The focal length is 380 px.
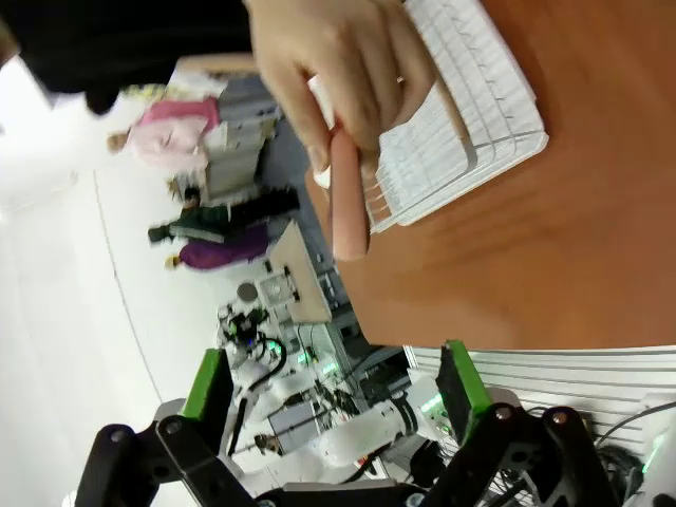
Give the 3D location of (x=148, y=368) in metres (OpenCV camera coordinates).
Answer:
(-2.085, 1.163, 3.731)

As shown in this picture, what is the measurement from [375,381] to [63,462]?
369.5cm

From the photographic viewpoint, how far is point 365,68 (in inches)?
8.52

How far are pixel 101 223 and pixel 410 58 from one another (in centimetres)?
465.3

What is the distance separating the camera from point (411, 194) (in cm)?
73.3

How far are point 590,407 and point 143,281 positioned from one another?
14.195 feet

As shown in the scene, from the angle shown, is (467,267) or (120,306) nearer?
(467,267)

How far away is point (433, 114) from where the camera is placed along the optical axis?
0.590 m

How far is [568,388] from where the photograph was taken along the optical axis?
0.580 meters

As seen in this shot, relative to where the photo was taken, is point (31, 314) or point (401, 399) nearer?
point (401, 399)

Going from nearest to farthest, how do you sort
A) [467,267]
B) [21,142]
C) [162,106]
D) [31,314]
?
1. [467,267]
2. [162,106]
3. [21,142]
4. [31,314]

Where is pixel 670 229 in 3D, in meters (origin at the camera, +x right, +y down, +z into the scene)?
(0.342, -0.033, 0.288)

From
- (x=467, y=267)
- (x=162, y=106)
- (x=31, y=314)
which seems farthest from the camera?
(x=31, y=314)

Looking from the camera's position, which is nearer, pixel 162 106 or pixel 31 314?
pixel 162 106

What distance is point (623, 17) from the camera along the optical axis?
0.246m

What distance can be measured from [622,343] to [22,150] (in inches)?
184.11

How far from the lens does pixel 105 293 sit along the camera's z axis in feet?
12.280

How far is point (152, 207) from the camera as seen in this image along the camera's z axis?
4170 millimetres

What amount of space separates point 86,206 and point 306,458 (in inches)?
169.31

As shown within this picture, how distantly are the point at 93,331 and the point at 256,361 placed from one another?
344.3 centimetres

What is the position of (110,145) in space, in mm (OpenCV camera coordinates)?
(-1745, -888, 2471)

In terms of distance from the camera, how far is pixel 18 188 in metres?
3.360

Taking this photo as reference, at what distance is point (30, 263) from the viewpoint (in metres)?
3.437
